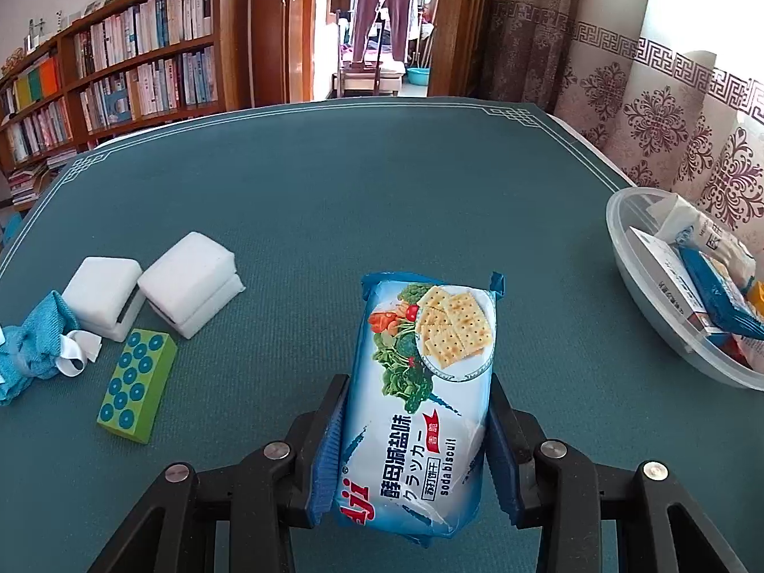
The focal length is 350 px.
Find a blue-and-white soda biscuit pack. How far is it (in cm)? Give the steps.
Location: (417, 406)
Edge pixels: (348, 395), (487, 410)
Size in the image = √((487 - 348)² + (410 - 395)²) = 140 px
Actual size ≈ 4.1 cm
Depth = focal length × actual size / size in the image = 350 × 4.1 / 140 = 10.2 cm
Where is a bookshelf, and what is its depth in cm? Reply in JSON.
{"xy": [223, 48], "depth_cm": 79.6}
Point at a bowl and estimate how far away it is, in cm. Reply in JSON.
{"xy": [626, 210], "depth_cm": 26.3}
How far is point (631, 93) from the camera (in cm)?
46.3
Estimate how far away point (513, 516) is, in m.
0.066
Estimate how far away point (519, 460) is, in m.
0.075
